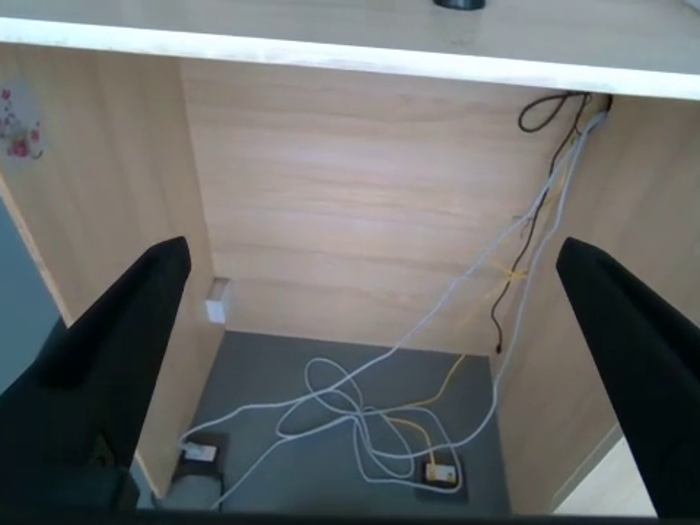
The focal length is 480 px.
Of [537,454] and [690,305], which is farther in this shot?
[537,454]

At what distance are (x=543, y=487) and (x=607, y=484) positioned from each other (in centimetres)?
14.5

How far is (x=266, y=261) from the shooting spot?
1.152m

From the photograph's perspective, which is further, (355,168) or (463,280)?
(463,280)

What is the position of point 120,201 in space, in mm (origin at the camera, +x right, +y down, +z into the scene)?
(-343, -90, 722)

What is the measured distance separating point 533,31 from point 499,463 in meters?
0.975

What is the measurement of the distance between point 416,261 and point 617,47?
753mm

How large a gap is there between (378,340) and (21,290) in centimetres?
98.7

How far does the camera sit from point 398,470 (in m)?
1.095

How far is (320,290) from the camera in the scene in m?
1.203

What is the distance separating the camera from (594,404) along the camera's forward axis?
0.750m

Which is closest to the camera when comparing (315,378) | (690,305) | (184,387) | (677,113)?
(690,305)

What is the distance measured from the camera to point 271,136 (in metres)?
0.941

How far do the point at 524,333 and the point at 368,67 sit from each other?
2.765ft

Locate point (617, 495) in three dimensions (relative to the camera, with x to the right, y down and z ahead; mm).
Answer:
(442, 384, 800)

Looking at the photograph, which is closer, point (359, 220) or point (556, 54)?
point (556, 54)

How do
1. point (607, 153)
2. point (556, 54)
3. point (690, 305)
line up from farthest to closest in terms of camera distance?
1. point (607, 153)
2. point (690, 305)
3. point (556, 54)

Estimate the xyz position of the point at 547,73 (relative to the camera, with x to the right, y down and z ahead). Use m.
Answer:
(0.145, -0.139, 0.361)

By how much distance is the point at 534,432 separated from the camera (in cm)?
96.0

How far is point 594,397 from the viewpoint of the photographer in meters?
0.753

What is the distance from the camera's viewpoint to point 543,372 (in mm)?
949

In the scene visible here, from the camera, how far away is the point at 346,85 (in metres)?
0.868

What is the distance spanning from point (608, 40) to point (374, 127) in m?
0.545
